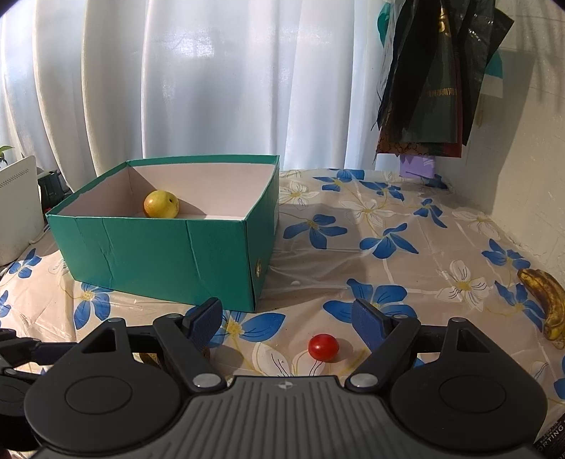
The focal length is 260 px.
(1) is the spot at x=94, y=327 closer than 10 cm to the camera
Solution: No.
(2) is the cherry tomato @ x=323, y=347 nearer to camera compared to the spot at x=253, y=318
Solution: Yes.
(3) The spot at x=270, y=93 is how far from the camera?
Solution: I'd estimate 54.8 cm.
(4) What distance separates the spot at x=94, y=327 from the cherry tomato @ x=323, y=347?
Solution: Straight line: 25.6 cm.
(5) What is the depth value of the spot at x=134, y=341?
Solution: Its depth is about 7.5 cm.
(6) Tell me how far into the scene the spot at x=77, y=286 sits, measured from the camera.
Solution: Maybe 28.8 cm.
